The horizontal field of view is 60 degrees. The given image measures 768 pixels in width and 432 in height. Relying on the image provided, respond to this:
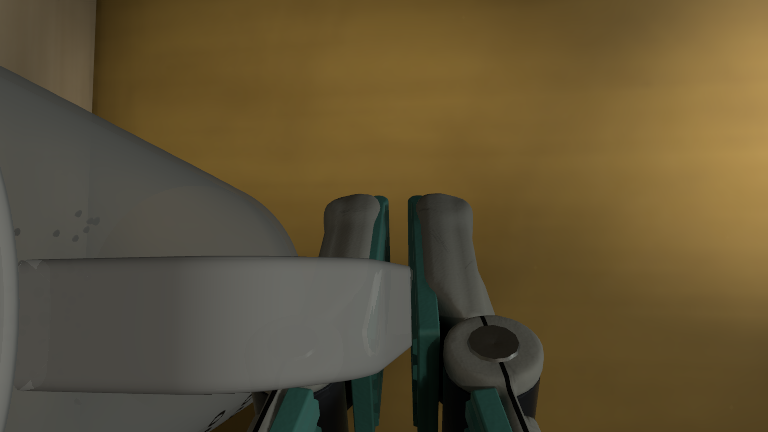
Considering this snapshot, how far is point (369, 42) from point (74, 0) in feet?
0.659

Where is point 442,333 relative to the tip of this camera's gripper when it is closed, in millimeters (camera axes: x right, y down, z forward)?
(7, 7, -22)

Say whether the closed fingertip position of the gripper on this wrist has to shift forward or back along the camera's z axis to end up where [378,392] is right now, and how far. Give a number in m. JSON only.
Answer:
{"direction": "back", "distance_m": 0.021}

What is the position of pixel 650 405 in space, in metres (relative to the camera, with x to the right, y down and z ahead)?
(0.143, 0.101, 0.357)

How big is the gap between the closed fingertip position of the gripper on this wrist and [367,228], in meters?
0.014

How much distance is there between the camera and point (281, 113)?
1.384 feet

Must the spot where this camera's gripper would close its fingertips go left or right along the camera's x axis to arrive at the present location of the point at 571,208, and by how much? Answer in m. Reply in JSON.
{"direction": "right", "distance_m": 0.102}

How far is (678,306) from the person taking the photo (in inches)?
14.03

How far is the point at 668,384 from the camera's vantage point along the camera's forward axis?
35.5 centimetres

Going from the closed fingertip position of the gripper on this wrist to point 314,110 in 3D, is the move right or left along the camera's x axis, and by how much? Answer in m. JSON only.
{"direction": "left", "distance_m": 0.046}

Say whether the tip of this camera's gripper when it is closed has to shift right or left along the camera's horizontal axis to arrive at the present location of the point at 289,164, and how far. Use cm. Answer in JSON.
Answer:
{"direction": "left", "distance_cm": 6.2}

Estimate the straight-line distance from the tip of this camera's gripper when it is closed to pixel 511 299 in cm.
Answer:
25.5

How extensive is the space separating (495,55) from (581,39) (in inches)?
1.92

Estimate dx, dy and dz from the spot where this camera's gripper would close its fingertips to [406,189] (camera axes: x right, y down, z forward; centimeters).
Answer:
(1.1, -2.9, 26.2)

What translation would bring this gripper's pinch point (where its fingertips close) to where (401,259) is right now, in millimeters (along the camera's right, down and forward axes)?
(8, 13, 260)

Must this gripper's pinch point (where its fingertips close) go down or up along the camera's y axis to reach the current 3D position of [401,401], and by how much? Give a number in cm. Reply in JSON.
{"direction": "down", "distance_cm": 9.6}

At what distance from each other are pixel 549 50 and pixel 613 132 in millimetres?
60

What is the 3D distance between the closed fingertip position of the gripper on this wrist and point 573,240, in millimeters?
258

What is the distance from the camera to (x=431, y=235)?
0.126 metres

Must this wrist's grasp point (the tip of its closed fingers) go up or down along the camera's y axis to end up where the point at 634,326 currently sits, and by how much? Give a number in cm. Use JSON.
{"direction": "down", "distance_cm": 4.7}
